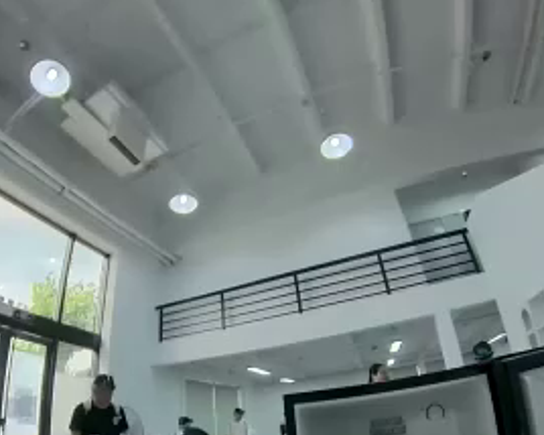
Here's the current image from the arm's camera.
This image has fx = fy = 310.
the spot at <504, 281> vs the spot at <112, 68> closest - the spot at <504, 281>
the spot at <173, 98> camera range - 15.1 feet
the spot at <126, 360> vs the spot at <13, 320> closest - the spot at <13, 320>
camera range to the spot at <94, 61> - 12.6 feet
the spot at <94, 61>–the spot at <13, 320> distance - 12.1 feet
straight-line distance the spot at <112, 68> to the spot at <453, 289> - 19.0 feet
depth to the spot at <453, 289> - 13.6 feet
